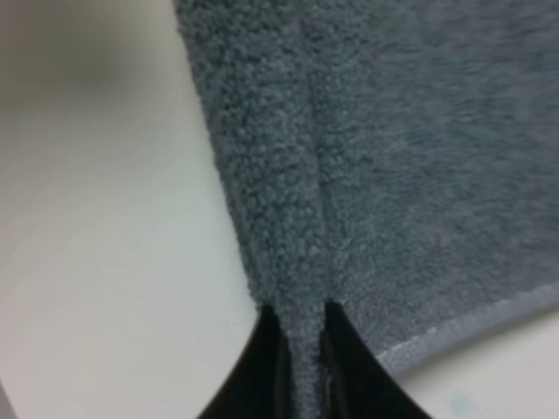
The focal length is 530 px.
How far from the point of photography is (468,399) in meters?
0.200

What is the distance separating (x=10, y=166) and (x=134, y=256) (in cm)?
5.4

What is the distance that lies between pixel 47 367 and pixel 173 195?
8.0cm

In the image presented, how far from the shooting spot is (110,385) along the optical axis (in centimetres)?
20.0

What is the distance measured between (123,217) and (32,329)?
5.4cm

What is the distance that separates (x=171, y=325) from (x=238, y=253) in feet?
0.120

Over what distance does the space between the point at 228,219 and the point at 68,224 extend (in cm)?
5.8

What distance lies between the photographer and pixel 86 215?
0.638 ft

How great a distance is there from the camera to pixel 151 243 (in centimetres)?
19.5

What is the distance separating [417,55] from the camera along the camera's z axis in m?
0.192

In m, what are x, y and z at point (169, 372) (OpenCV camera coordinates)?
(-0.041, 0.061, 0.200)

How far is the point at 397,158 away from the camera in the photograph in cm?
19.2

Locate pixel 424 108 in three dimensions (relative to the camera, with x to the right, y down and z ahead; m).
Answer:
(0.052, -0.037, 0.194)

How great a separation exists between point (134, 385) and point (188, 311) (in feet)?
0.114

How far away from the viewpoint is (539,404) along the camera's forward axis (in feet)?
0.658

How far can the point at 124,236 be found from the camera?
0.195 metres

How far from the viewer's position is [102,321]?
19.8 centimetres

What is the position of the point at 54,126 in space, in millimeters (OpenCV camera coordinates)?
(-81, -30, 191)
